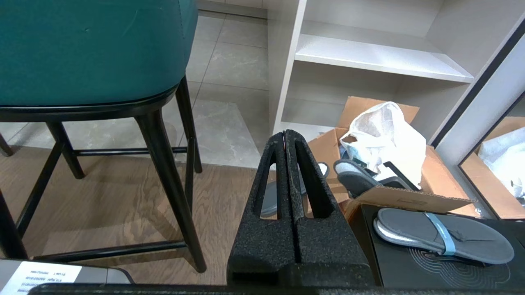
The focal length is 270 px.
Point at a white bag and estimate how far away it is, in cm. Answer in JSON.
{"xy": [391, 141], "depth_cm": 79.9}
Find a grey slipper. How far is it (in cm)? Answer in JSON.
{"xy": [449, 234], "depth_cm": 58.0}
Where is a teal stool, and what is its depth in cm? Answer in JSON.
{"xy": [95, 53], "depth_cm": 27.6}
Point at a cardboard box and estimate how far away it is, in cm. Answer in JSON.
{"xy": [507, 208], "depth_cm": 75.5}
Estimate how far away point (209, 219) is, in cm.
85.3
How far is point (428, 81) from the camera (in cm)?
99.5
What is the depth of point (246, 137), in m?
1.172
